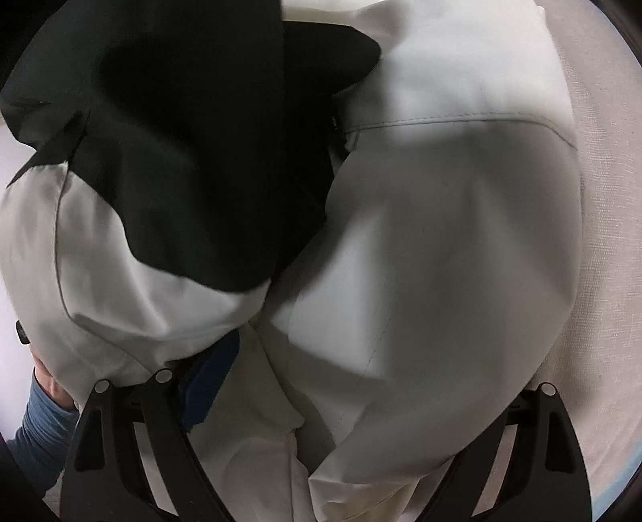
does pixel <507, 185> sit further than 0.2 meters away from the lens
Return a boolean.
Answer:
False
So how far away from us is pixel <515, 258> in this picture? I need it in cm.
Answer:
Around 7.7 centimeters.
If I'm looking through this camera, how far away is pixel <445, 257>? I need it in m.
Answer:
It's 0.095 meters away.
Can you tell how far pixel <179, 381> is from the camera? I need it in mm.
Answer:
66 millimeters from the camera.
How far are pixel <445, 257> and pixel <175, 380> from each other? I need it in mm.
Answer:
Looks like 113 millimeters.
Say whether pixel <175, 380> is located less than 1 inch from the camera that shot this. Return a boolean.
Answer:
False
